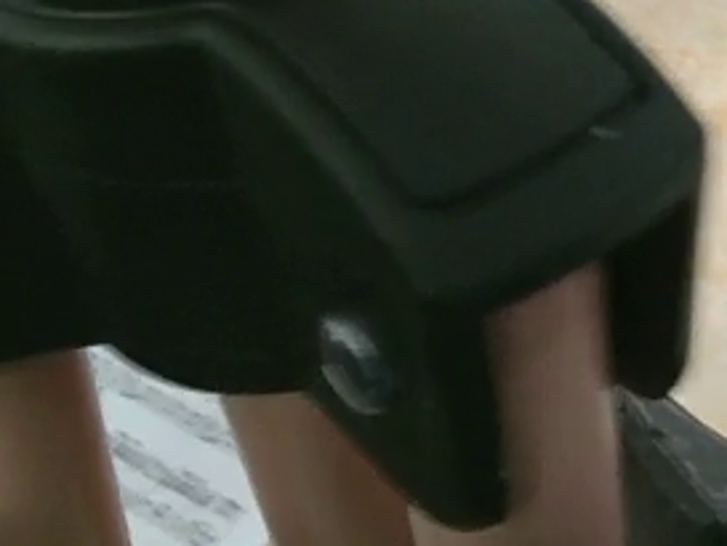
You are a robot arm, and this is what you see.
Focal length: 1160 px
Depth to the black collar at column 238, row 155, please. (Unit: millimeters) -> 73 millimeters, roughly.
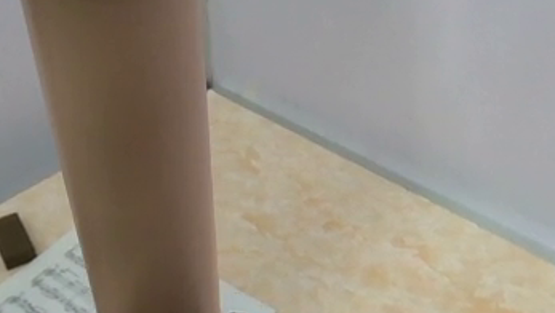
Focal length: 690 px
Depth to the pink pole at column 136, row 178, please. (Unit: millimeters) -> 85 millimeters, roughly.
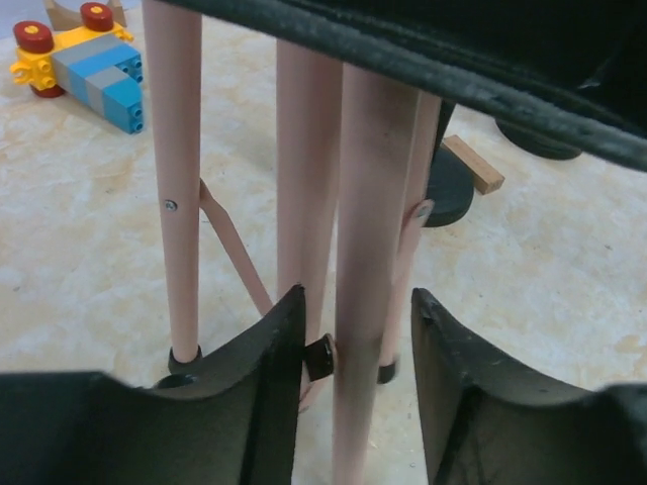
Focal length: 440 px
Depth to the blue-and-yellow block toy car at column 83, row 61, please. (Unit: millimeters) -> 405 millimeters, roughly.
